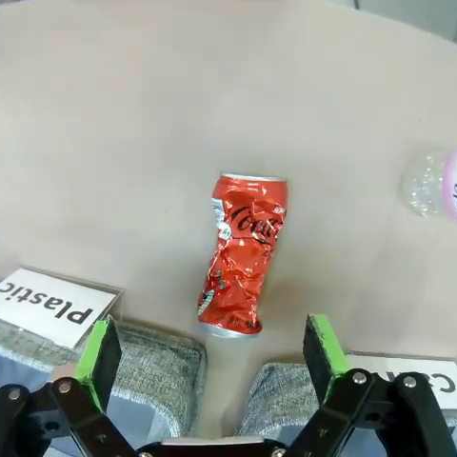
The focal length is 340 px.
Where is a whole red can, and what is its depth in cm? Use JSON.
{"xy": [243, 255], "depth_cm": 25.2}
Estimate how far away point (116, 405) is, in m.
0.306
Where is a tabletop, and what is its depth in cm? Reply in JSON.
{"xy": [89, 144], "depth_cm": 29.8}
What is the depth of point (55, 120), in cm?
30.1
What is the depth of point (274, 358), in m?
0.287
